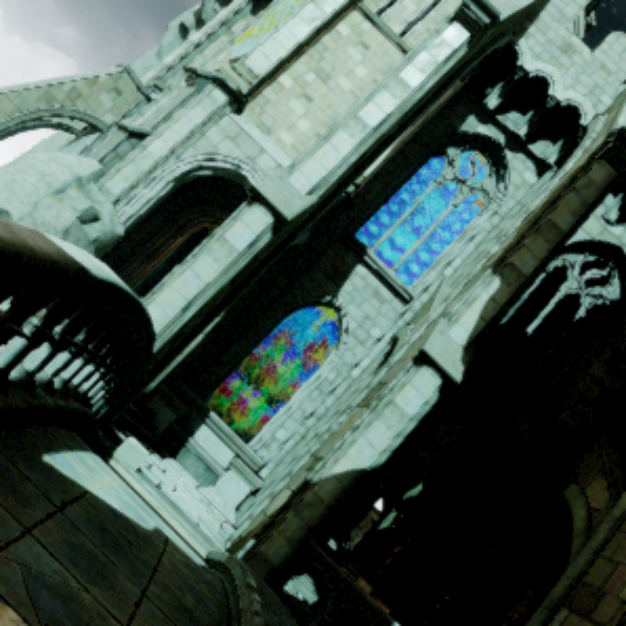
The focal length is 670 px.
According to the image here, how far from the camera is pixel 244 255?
12.2m

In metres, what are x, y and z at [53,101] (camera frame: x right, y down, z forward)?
(-9.22, -7.55, 23.54)

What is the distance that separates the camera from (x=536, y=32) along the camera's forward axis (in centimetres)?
1928

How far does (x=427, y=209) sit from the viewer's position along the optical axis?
25.6 m

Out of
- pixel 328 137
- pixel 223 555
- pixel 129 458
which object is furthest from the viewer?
pixel 328 137

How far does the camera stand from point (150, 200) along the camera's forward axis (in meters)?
18.0

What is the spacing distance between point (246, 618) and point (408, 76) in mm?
10909

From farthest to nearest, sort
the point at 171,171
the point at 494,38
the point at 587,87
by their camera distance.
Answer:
the point at 587,87, the point at 171,171, the point at 494,38

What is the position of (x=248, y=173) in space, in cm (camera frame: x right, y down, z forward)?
(-177, -388, 1831)

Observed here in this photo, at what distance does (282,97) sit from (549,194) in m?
8.23

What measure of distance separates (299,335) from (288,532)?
15381mm

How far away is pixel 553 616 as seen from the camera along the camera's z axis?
13.9 metres

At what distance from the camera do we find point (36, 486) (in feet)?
17.4

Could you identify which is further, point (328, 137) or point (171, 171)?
point (171, 171)

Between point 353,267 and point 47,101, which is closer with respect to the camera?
point 353,267

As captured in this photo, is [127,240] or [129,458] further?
[127,240]

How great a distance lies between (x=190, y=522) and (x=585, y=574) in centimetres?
832

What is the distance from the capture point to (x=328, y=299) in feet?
60.5

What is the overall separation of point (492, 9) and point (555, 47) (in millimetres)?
6848

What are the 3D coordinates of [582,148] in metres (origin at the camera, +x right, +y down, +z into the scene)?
(6.55, -4.05, 16.23)

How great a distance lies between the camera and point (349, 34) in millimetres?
19862

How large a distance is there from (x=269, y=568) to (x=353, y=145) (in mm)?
7880

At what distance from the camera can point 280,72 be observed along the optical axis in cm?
1934
